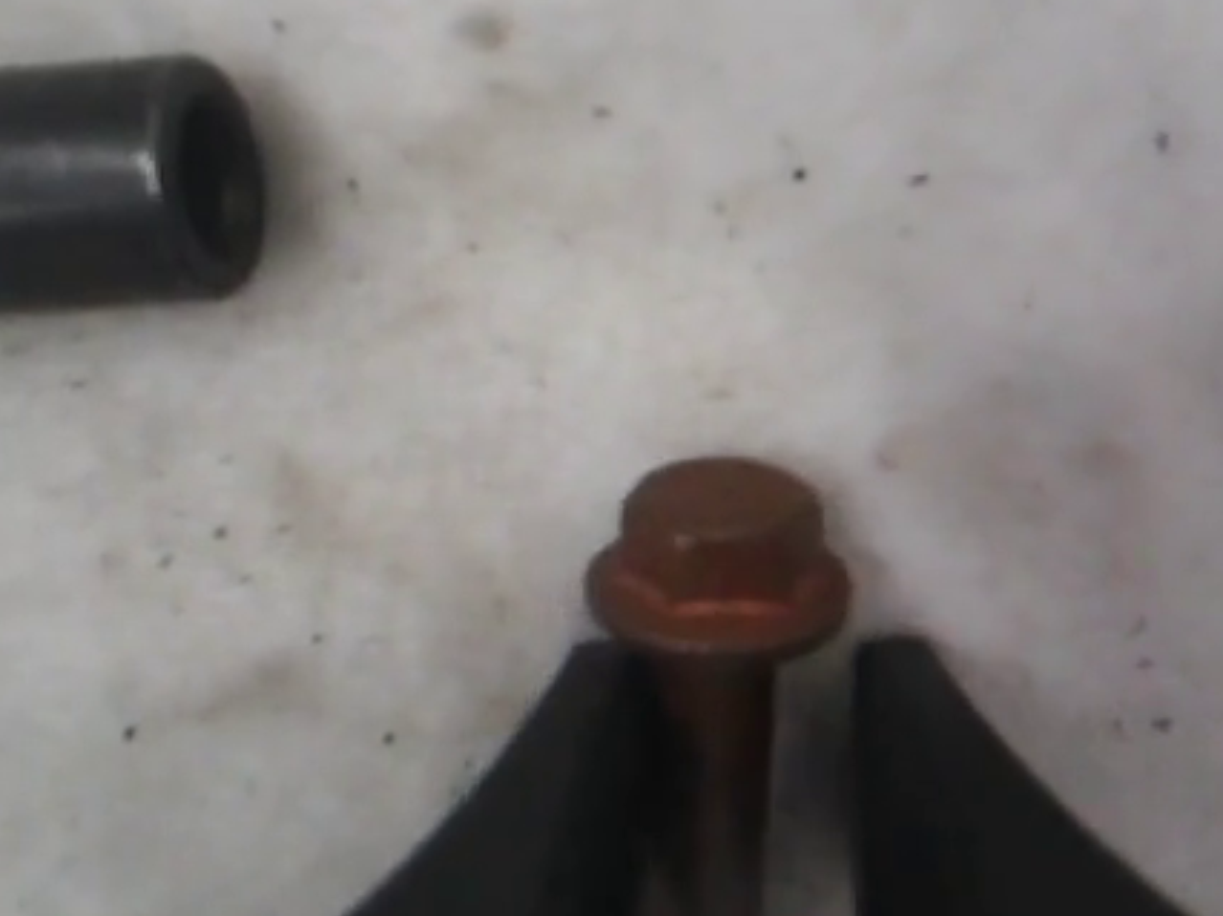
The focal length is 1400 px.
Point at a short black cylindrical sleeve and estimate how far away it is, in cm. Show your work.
Position in the image: (38, 185)
Opposite edges: (38, 68), (55, 309)
Size in pixels = sqrt((55 - 38)**2 + (309 - 68)**2) = 242 px
True size ~ 1.6 cm
Depth = focal length * true size / size in pixels = 1400 * 1.6 / 242 = 9.3 cm
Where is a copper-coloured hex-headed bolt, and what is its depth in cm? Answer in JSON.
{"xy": [716, 587], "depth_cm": 9.9}
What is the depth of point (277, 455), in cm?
11.2
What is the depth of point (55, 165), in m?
0.093
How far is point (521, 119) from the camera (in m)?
0.106
